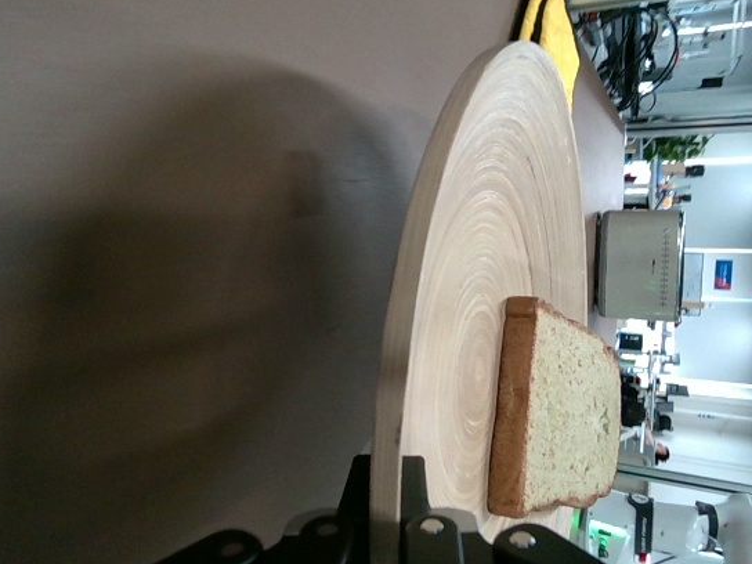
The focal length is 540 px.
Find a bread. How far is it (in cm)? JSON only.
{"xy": [564, 423], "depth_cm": 30.9}
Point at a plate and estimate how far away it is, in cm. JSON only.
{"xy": [490, 264], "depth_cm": 26.8}
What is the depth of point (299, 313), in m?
0.24
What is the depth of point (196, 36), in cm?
18.0
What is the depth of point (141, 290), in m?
0.17
